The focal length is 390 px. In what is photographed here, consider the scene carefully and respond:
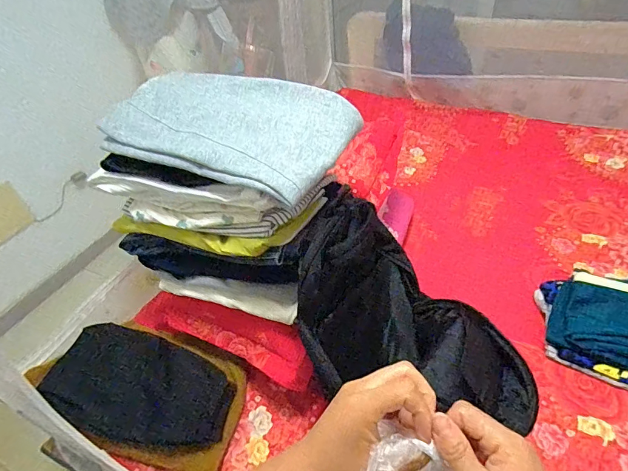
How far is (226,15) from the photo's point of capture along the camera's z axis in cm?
229.1

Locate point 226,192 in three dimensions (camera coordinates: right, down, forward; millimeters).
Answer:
(-146, -71, 639)

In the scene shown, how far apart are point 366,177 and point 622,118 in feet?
3.87

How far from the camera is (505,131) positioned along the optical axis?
5.095 ft

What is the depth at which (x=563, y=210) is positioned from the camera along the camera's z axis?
122.9cm

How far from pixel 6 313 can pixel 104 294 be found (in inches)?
35.91

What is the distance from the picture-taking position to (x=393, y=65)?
1.68 meters

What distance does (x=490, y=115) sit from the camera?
161.0 cm

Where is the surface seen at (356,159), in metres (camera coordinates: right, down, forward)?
(0.103, -0.184, 0.944)

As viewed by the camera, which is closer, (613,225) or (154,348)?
(154,348)

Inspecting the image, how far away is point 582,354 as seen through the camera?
843 mm

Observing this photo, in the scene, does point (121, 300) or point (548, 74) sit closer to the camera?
point (121, 300)

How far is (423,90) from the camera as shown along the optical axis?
1.69 meters

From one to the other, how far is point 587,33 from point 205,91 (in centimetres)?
140.0

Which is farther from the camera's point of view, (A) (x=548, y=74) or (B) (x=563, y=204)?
(A) (x=548, y=74)

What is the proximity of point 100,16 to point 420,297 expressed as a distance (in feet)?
7.35

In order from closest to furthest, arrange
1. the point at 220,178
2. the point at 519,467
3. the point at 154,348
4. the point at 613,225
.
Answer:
the point at 519,467 → the point at 220,178 → the point at 154,348 → the point at 613,225

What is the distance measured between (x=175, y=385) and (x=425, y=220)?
84.6 centimetres

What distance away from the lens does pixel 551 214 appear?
1.22 metres

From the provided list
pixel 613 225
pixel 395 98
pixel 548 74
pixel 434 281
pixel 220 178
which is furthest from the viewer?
pixel 395 98

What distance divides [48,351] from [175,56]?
1.38 metres

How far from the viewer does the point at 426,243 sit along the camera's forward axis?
1.15 metres

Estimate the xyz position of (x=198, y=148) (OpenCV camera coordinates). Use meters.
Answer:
(-0.191, -0.144, 0.638)
